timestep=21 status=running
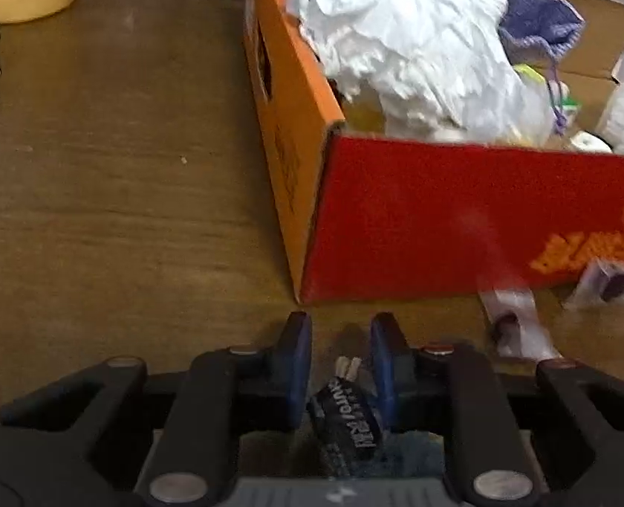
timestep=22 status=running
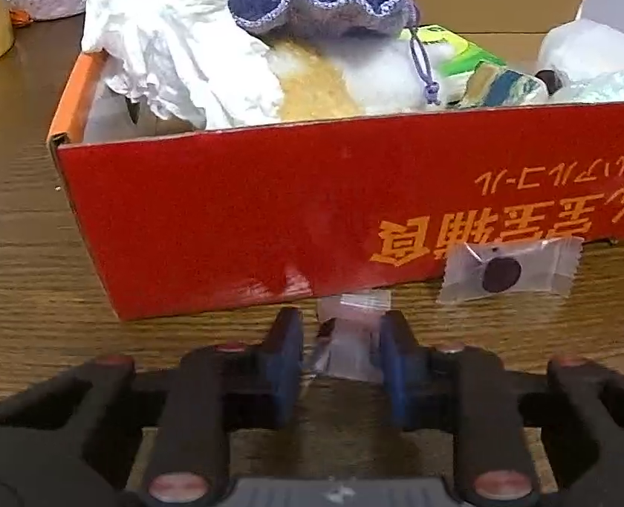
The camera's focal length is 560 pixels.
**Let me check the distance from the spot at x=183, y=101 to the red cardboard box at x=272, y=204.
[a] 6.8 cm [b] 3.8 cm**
b

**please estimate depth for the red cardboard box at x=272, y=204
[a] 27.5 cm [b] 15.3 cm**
b

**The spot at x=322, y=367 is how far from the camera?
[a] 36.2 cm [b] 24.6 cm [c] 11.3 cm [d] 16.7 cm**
d

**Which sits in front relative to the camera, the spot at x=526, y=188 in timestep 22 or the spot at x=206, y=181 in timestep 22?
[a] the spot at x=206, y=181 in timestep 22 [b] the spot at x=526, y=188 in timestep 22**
a

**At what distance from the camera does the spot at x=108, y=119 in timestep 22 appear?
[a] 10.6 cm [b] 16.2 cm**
b

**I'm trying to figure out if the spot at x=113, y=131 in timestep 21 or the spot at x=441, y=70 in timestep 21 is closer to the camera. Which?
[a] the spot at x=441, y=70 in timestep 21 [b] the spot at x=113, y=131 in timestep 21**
a

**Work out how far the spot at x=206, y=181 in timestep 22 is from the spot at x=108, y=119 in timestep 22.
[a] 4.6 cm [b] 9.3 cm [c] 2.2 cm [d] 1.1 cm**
a

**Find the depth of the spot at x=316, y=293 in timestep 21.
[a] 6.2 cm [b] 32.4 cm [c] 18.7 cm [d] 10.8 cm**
c

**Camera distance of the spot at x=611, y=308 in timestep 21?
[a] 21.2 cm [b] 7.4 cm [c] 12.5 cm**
a

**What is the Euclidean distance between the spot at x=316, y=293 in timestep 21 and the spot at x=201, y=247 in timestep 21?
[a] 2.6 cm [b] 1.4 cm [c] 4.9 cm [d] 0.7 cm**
c

